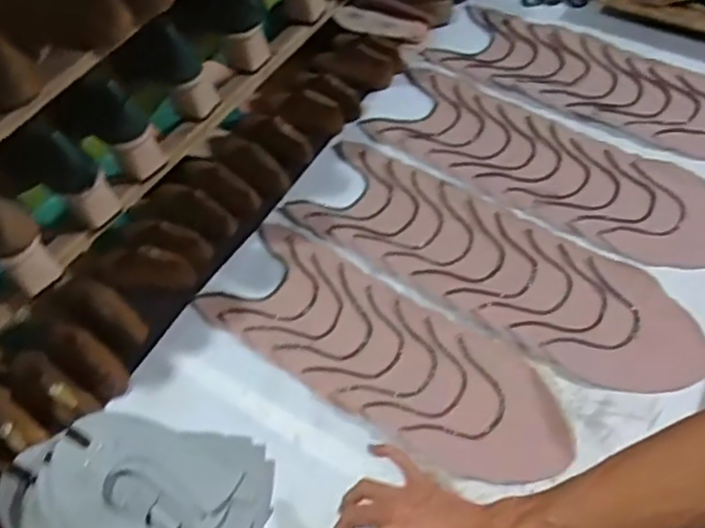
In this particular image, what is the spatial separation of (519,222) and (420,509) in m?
0.42

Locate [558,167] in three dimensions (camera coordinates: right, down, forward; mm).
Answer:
(285, -134, 915)

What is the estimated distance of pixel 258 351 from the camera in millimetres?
794

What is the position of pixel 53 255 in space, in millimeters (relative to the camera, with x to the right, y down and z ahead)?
(-338, -9, 747)

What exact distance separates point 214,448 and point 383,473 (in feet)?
0.59

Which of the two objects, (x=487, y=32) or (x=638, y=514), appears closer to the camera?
(x=638, y=514)

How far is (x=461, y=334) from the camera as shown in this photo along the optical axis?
2.544ft

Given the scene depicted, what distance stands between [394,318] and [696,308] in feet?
1.19

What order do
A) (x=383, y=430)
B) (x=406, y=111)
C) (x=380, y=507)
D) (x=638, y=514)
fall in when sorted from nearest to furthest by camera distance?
(x=638, y=514), (x=380, y=507), (x=383, y=430), (x=406, y=111)

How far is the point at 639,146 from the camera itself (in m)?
0.92

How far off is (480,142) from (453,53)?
202mm

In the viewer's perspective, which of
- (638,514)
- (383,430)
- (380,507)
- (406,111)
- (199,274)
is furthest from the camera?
(406,111)

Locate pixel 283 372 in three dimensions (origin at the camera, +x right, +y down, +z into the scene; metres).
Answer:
(-0.082, 0.127, 0.776)

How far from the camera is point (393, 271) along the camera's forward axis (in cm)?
84.6

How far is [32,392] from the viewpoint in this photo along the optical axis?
74.2 centimetres

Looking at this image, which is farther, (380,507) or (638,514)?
(380,507)

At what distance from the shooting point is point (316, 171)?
93.3cm

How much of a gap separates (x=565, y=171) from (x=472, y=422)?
1.279 feet

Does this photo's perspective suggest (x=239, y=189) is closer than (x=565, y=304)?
No

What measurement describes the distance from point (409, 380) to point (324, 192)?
0.997 ft

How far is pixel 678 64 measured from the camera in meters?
1.00

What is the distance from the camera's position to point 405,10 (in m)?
1.09

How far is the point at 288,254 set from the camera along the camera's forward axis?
0.87 m
